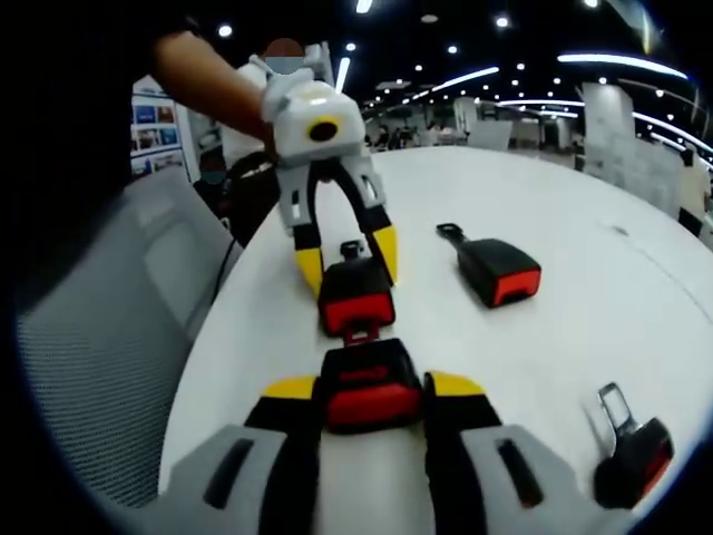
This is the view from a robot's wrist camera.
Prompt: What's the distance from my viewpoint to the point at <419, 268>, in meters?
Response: 0.220 m

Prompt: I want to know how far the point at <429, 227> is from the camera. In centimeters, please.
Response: 29.5 cm

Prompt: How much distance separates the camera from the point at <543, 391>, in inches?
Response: 3.6 in

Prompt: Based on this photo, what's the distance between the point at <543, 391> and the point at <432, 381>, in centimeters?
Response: 7.2 cm

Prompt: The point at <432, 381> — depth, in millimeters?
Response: 99 mm

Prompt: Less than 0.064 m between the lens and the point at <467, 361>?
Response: no

